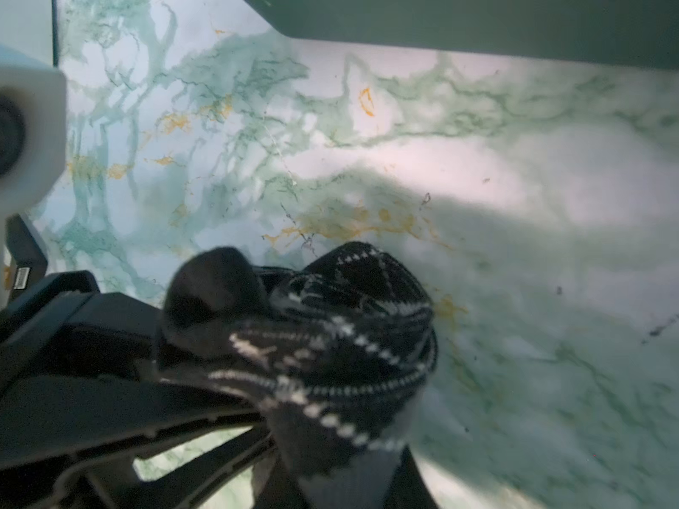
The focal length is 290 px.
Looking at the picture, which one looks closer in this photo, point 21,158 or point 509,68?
point 21,158

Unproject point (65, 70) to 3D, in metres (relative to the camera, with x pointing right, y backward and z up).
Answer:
(-0.236, -0.240, 0.149)

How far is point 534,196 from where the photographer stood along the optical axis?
92 mm

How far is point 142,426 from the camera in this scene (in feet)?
0.247

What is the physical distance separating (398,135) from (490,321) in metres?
0.073

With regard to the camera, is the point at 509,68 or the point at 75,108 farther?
the point at 75,108

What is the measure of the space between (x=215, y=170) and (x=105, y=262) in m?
0.128

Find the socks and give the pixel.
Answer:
[349,348]

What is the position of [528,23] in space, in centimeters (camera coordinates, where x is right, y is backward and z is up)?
(5.0, -7.4, 5.8)

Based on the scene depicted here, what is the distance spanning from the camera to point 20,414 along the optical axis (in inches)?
2.71

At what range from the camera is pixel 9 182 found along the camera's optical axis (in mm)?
72

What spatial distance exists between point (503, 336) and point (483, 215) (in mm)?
39

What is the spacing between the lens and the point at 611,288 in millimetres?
84

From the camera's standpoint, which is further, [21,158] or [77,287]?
[77,287]

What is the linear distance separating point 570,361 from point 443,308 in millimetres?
39

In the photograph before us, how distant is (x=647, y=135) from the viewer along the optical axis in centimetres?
8.0

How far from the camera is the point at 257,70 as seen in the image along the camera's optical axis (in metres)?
0.144

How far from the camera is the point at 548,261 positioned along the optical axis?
0.297ft
